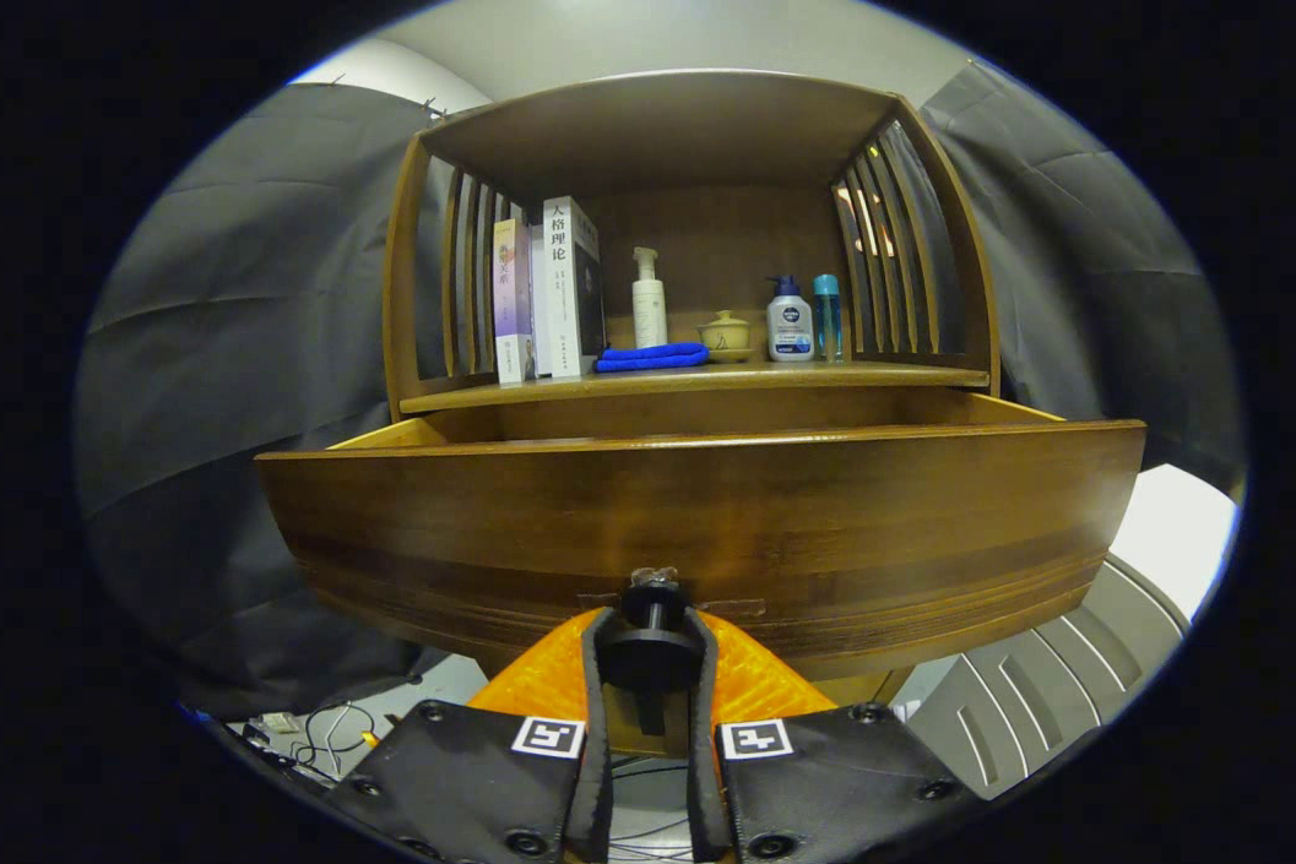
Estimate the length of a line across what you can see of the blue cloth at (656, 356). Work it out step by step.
Real size: about 13.3 cm
Edges: (597, 362), (708, 352)
Size in the image = sqrt((708 - 597)^2 + (362 - 352)^2) = 111 px
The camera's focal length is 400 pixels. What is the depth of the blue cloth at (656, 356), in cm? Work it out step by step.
Depth = focal length * real size / size in the image = 400 * 13.3 / 111 = 47.9 cm
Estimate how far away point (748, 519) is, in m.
0.134
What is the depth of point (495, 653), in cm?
16.5
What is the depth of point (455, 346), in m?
0.411
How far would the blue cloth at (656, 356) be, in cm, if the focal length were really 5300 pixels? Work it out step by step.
Depth = focal length * real size / size in the image = 5300 * 13.3 / 111 = 635.0 cm
